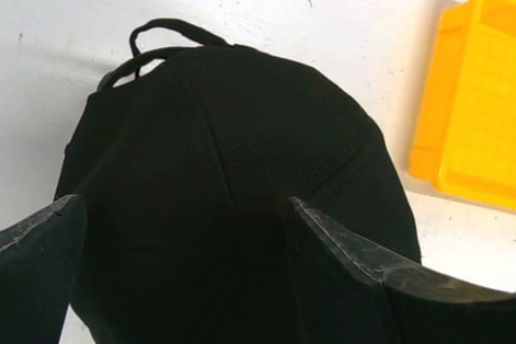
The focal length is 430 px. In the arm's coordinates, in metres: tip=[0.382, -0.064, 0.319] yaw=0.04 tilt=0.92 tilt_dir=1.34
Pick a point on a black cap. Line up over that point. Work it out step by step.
Black cap: at (188, 155)
Going straight down, the gripper lands at: (177, 204)
Offset right in the picture ≈ 0.006 m
Offset up in the picture ≈ 0.019 m
Picture right, in the arm's axes = (cos(yaw), sin(yaw)) = (cos(0.04), sin(0.04)) = (0.999, 0.040)
Picture up, in the arm's axes = (-sin(yaw), cos(yaw)) = (-0.040, 0.999)
Move = offset right * picture right + offset up * picture up = 0.006 * (0.999, 0.040) + 0.019 * (-0.040, 0.999) = (0.005, 0.019) m
New position = tip + move = (0.382, -0.064) + (0.005, 0.019) = (0.387, -0.045) m
Length of the move = sqrt(0.005^2 + 0.019^2) = 0.01965 m
Lined up before moving (within 0.02 m)? 0.01965 < 0.02, so yes
